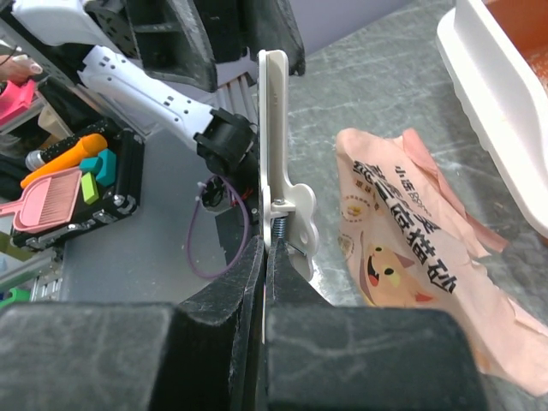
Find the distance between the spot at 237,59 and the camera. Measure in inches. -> about 8.2 inches
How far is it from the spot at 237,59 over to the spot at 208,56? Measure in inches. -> about 3.2 inches
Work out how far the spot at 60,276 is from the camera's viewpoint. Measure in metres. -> about 0.692 metres
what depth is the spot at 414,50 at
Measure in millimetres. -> about 624 millimetres
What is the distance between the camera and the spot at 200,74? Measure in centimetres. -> about 14.4 centimetres
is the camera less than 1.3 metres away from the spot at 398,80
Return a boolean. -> true
